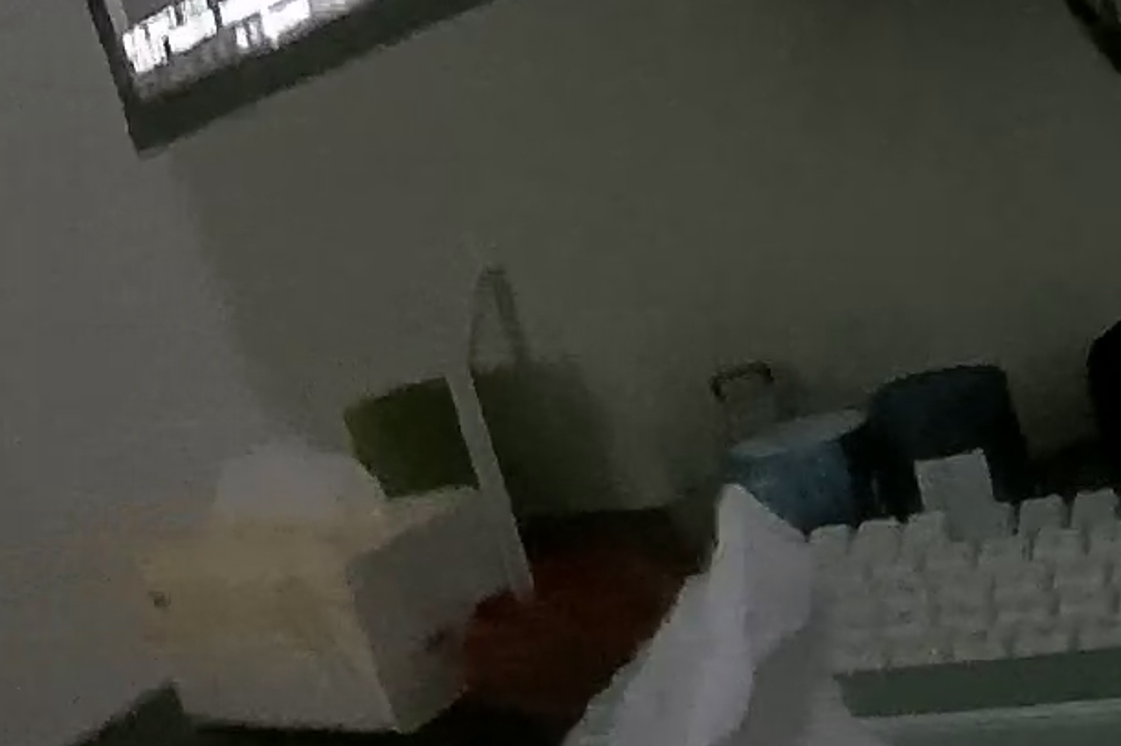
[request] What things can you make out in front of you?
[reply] Keyboard, cream box, screen corner, blue round container, green, red and dark objects
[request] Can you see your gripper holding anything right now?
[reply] No, no gripper is clearly visible
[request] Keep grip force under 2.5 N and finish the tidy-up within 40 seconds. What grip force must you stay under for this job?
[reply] I must keep the grip force under 2.5 N.
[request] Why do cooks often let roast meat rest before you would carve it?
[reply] So it keeps more of its juices
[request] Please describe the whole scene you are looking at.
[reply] It is a dim, blurry, tilted view of a cluttered surface against a plain wall. A pale keyboard is on the right and a cream box is on the left, with green, red, blue and dark objects around them. The corner of a lit screen shows at the top left.
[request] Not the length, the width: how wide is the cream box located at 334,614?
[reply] Around 0.087 meters
